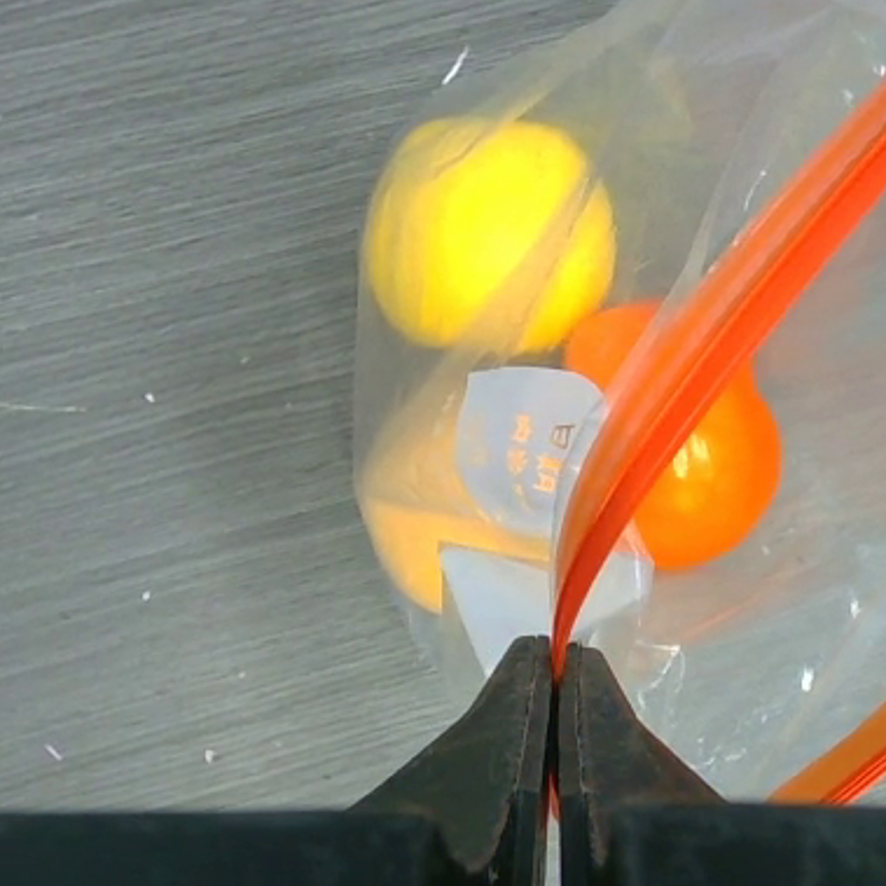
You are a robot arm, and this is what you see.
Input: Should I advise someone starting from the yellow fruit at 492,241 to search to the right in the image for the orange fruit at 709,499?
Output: yes
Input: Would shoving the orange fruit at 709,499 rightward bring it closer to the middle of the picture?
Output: no
